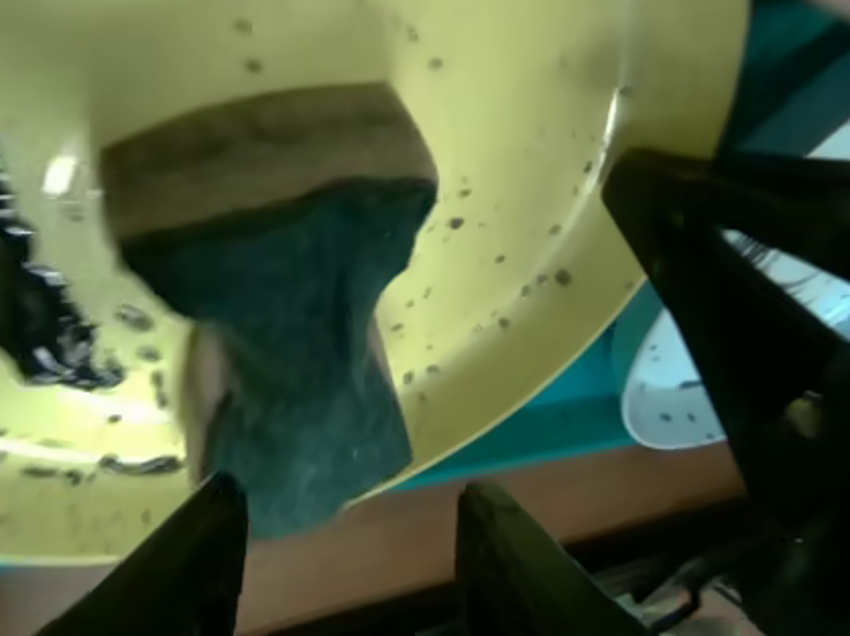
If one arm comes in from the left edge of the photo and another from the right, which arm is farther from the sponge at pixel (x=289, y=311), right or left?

right

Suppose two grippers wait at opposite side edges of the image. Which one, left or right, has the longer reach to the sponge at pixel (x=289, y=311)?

right

